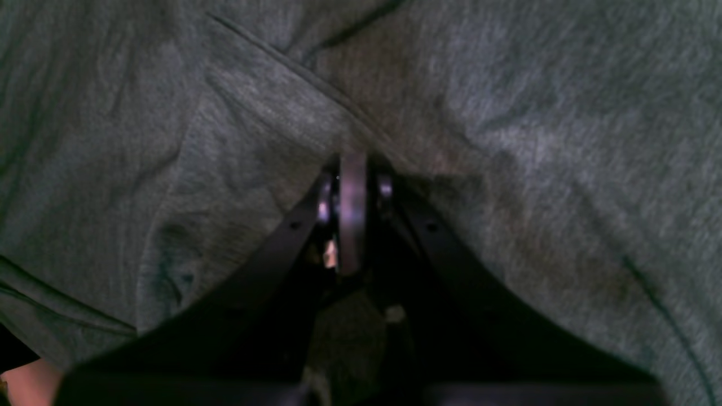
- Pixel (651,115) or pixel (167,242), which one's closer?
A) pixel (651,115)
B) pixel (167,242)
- A
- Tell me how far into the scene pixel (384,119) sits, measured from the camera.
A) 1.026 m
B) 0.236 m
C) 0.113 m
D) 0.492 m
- C
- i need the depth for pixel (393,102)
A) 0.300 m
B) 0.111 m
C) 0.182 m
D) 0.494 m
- B
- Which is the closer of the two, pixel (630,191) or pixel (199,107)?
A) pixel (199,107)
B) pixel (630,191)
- B
